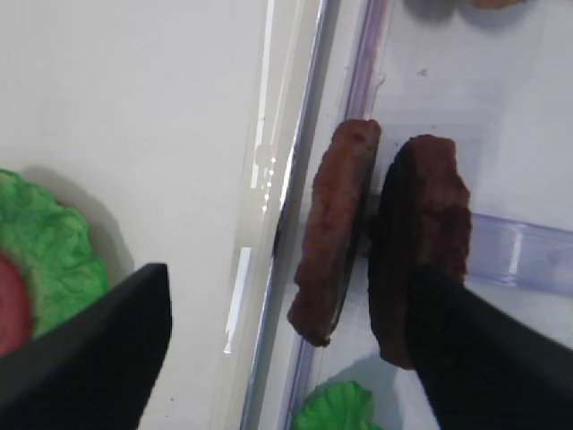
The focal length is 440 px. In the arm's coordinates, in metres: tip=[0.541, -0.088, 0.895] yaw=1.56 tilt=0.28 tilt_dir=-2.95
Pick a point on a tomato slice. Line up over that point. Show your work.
Tomato slice: pixel (14, 302)
Going straight down, the gripper lands at: (291, 267)
Gap right in the image ≈ -0.134 m
Gap up in the image ≈ -0.033 m
Image right, in the arm's axes = (cos(yaw), sin(yaw)) = (cos(1.56), sin(1.56)) = (0.011, 1.000)
Image up, in the arm's axes = (-sin(yaw), cos(yaw)) = (-1.000, 0.011)
Move = gap right × image right + gap up × image up = -0.134 × (0.011, 1.000) + (-0.033) × (-1.000, 0.011) = (0.032, -0.134) m
Goal = tip + move = (0.541, -0.088) + (0.032, -0.134) = (0.573, -0.222) m
Distance to move = √(0.032² + (-0.134)²) = 0.138 m
Lined up already (within 0.02 m)? 0.138 ≥ 0.02, so no
